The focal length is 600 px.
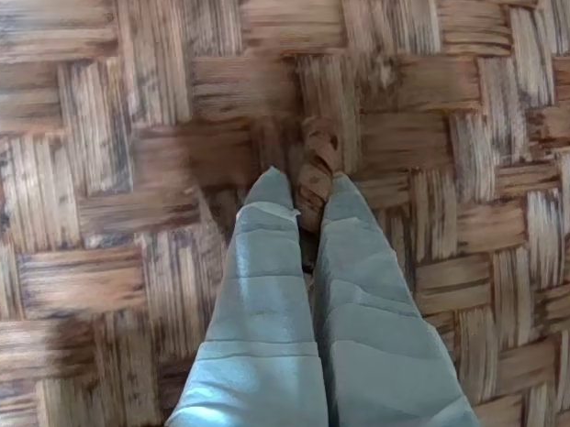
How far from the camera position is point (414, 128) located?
0.499 ft

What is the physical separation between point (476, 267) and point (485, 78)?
50 mm

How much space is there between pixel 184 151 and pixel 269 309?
2.16 inches

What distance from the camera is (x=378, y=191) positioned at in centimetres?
15.0

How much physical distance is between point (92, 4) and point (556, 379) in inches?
6.35

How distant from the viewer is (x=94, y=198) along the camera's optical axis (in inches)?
5.13

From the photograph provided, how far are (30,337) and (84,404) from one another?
0.067ft

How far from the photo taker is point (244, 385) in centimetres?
8.0

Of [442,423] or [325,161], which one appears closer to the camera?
[442,423]

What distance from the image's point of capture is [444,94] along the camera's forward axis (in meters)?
0.154

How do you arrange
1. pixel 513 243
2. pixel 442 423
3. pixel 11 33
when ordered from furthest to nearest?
pixel 513 243 > pixel 11 33 > pixel 442 423

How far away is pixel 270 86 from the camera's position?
0.139 metres

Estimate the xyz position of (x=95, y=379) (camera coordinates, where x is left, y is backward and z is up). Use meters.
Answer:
(0.044, -0.135, -0.039)

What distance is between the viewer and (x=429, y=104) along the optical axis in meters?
0.153

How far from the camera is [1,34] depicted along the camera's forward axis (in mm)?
121

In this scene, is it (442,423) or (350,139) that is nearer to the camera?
(442,423)

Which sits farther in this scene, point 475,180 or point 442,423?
point 475,180

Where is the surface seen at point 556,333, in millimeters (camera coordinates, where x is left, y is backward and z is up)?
(-78, -176, -35)

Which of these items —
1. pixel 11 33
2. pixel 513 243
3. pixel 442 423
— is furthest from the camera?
pixel 513 243

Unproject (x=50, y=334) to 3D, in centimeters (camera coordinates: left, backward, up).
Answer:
(5.3, -13.1, -2.7)

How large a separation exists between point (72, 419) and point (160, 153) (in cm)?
6.5

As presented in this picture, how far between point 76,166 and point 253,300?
5.8cm

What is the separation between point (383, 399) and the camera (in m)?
0.082
